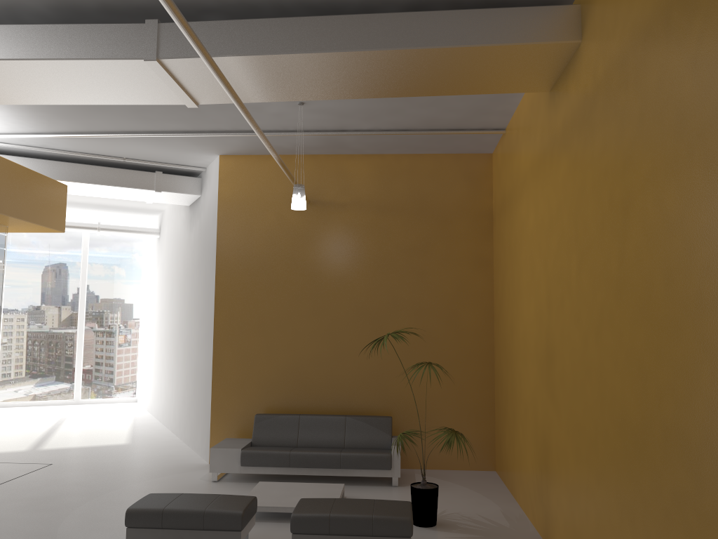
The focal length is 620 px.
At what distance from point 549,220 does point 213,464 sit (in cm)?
509

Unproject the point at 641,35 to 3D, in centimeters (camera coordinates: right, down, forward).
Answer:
(159, -132, 350)

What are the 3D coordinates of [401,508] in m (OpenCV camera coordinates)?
(0.36, 2.04, 5.31)

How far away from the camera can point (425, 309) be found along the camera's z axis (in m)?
8.88

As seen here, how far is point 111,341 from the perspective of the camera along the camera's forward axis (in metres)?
15.9

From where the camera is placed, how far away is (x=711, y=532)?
2702mm

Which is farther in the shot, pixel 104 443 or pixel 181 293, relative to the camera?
pixel 181 293

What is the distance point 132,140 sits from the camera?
8589 millimetres

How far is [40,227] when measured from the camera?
855 centimetres

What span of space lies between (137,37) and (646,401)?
4.42 meters

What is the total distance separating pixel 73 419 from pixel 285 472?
729 centimetres

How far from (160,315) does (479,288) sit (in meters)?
7.59

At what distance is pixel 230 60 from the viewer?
4899mm

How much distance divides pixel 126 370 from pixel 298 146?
986 centimetres

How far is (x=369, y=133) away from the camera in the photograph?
804cm

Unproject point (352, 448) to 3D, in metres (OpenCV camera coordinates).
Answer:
(-0.09, 2.34, 8.14)

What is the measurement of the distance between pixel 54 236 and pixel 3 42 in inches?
458

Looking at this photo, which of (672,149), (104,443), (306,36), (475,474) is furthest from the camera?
(104,443)

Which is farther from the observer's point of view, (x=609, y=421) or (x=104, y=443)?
(x=104, y=443)

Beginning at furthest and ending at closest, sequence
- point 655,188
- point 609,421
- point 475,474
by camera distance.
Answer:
1. point 475,474
2. point 609,421
3. point 655,188

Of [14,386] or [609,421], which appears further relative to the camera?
[14,386]

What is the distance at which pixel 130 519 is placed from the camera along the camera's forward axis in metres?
5.21

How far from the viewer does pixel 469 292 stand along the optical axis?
8.87 metres
